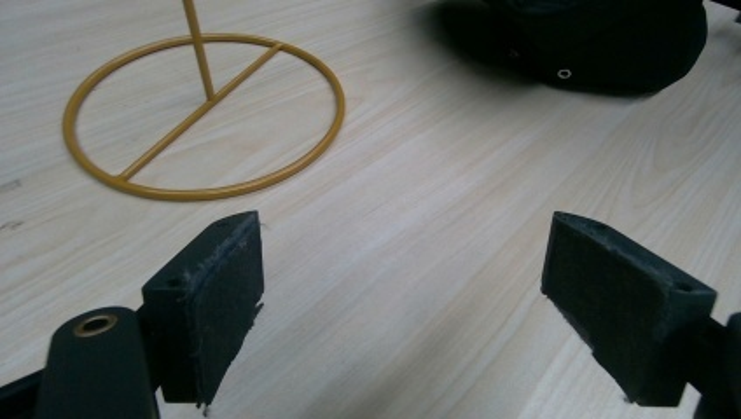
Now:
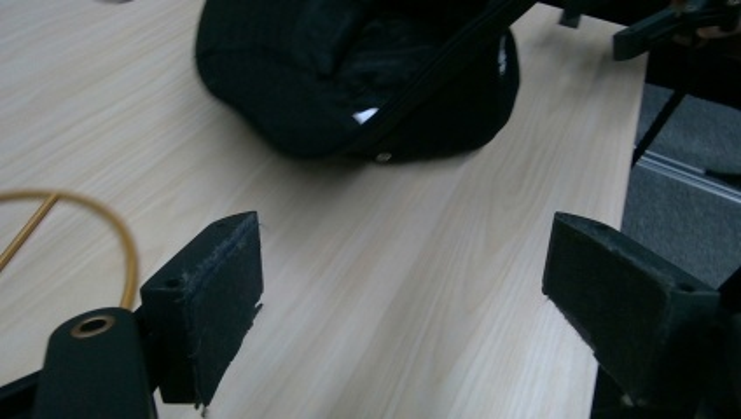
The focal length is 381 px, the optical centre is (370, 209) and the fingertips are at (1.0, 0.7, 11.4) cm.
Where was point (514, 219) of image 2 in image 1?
[683, 154]
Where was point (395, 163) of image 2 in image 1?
[567, 89]
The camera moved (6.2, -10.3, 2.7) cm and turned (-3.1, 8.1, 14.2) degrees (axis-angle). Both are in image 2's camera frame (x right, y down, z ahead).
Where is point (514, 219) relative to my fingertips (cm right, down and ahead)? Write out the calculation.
Same point in image 1: (683, 154)
Lens distortion: small
Without the rotation = (683, 154) rotated by (3.1, -8.1, -14.2) degrees = (583, 76)
Parallax in y = 76 - 219 = -143 px
Pixels from centre = 76 - 209 = -133 px
Depth = (focal length * move down - pixels from centre * move ahead) / parallax = (381 * (-10.3) - (-133) * 2.7) / (-143) = (-3924.3 - (-359.1)) / (-143) = -3565.2 / (-143) = 24.9 cm
Right of the camera = (x - centre x) * depth / focal length = (514 - 370) * 24.9 / 381 = 9.4 cm
Down from the camera = (y - centre y) * depth / focal length = (219 - 209) * 24.9 / 381 = 0.7 cm
From the fingertips = (right, down, depth) - fingertips = (9.4, 0.7, 24.9) - (1.0, 0.7, 11.4) = (8.4, 0.0, 13.5) cm
Between the fingers? no
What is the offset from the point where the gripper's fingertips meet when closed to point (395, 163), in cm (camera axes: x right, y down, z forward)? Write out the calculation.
Same point in image 1: (567, 89)
Lens distortion: small
Without the rotation = (567, 89) rotated by (3.1, -8.1, -14.2) degrees = (471, 36)
Parallax in y = 36 - 163 = -127 px
Pixels from centre = 36 - 209 = -173 px
Depth = (focal length * move down - pixels from centre * move ahead) / parallax = (381 * (-10.3) - (-173) * 2.7) / (-127) = (-3924.3 - (-467.1)) / (-127) = -3457.2 / (-127) = 27.2 cm
Right of the camera = (x - centre x) * depth / focal length = (395 - 370) * 27.2 / 381 = 1.8 cm
Down from the camera = (y - centre y) * depth / focal length = (163 - 209) * 27.2 / 381 = -3.3 cm
From the fingertips = (right, down, depth) - fingertips = (1.8, -3.3, 27.2) - (1.0, 0.7, 11.4) = (0.8, -4.0, 15.8) cm
Between the fingers? no
